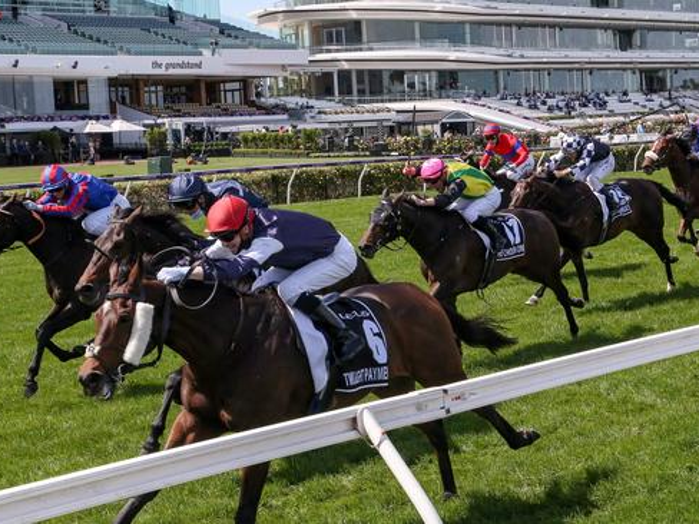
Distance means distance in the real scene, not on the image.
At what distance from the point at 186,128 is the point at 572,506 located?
1501 inches

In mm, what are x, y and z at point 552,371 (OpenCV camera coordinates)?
(721, 390, 3603)

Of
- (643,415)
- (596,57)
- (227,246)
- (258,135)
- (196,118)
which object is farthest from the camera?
(596,57)

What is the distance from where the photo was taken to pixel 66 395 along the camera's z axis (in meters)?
7.11

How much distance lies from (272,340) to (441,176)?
12.5 feet

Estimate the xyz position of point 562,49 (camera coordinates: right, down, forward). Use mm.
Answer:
(13875, -13876, 66027)

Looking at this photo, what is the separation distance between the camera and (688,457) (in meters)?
5.07

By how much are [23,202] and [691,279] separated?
628cm

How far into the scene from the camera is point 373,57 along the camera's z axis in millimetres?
57828

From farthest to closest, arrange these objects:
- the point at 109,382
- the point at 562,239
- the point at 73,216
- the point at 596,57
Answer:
the point at 596,57 > the point at 562,239 > the point at 73,216 > the point at 109,382

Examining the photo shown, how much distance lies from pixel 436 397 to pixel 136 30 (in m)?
51.5

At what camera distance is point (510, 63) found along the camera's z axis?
199ft

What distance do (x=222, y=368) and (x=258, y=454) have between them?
46.6 inches

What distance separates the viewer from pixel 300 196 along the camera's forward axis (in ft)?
65.8

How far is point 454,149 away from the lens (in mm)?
30816

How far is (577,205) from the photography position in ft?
30.7

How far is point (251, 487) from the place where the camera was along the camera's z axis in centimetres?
395

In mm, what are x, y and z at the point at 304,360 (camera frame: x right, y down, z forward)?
(-190, 414, 4300)

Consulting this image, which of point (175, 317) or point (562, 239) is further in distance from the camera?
point (562, 239)

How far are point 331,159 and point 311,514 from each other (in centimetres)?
2609

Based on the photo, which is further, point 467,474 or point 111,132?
point 111,132

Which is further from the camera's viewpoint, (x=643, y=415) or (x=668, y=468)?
(x=643, y=415)

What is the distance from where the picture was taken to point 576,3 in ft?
229
